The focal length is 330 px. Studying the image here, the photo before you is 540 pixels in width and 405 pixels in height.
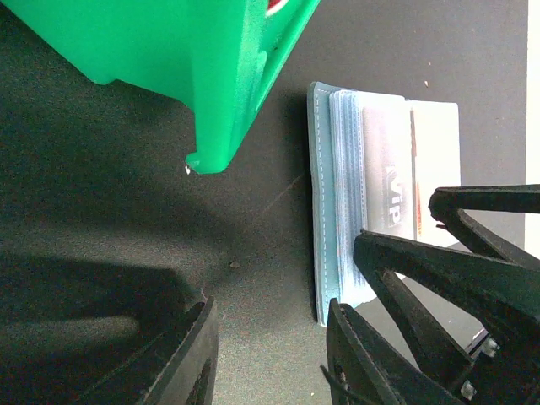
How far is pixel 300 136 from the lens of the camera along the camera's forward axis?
13.8 cm

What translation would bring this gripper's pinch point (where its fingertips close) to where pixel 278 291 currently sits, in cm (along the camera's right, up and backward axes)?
(0.3, -0.1, -3.4)

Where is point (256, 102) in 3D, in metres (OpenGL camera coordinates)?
(-0.003, 0.022, -0.071)

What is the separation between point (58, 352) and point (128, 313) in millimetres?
17

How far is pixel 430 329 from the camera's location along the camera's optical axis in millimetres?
122

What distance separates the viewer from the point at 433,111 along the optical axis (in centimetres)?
20.0

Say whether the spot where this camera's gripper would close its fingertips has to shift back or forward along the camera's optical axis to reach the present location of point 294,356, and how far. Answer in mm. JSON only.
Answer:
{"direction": "forward", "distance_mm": 41}

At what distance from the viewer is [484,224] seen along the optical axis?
0.38m

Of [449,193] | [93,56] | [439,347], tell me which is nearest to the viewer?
[93,56]

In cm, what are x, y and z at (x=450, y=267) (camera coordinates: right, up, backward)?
(5.5, -1.9, -10.0)

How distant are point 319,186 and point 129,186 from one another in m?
0.08

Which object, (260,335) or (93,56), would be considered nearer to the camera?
(93,56)

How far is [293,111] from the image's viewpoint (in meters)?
0.14

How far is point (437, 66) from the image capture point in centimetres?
25.6

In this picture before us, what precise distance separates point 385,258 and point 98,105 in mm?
109

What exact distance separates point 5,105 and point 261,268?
0.09m

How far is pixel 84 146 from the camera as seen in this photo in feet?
0.26

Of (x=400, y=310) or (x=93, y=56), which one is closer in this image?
(x=93, y=56)

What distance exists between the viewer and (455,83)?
0.29 metres

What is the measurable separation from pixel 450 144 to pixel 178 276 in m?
0.20

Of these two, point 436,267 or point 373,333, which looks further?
point 436,267

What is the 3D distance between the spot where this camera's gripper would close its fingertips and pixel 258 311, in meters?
0.03

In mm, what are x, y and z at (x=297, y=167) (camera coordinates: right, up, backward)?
(11, 16, -137)

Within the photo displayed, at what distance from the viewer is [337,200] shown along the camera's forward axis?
0.14m

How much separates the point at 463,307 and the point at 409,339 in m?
0.04

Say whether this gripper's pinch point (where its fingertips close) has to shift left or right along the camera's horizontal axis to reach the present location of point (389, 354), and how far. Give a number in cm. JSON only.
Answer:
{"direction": "right", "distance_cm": 2.2}

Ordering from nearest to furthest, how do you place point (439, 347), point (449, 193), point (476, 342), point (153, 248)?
point (153, 248), point (439, 347), point (449, 193), point (476, 342)
